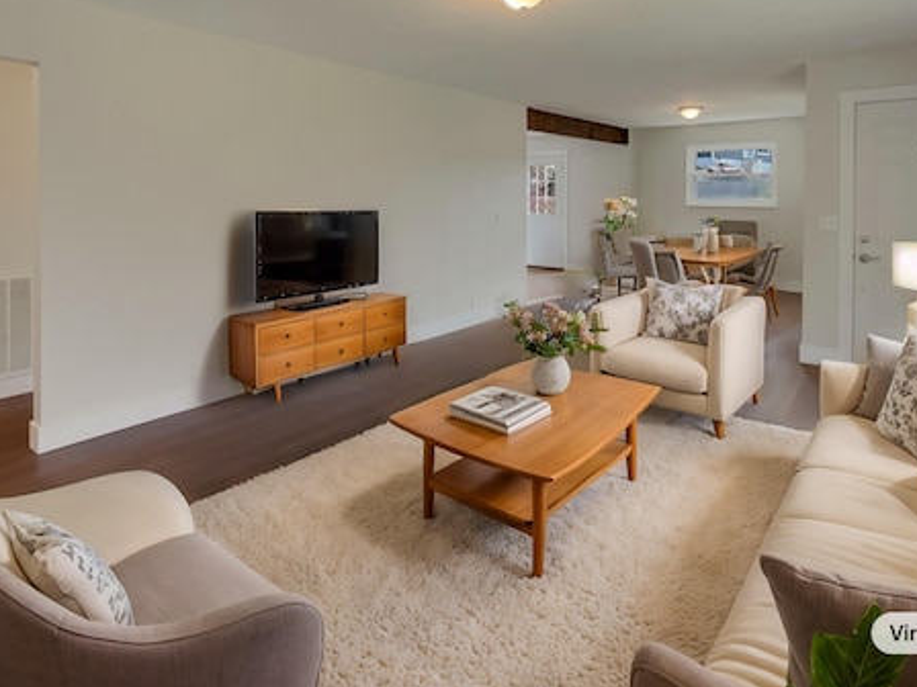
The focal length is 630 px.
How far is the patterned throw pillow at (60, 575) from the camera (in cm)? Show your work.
Endpoints: (7, 532), (132, 612)
True size ~ 29.6 cm
Size in the image = sqrt((132 - 7)**2 + (612 - 532)**2) = 148 px
Depth = focal length * true size / size in the image = 630 * 29.6 / 148 = 126.0 cm
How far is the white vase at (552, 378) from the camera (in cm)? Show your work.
Endpoints: (557, 355), (557, 396)
True size ~ 19.2 cm
Size in the image = 396 - 355 = 41 px
Depth = focal length * true size / size in the image = 630 * 19.2 / 41 = 295.0 cm
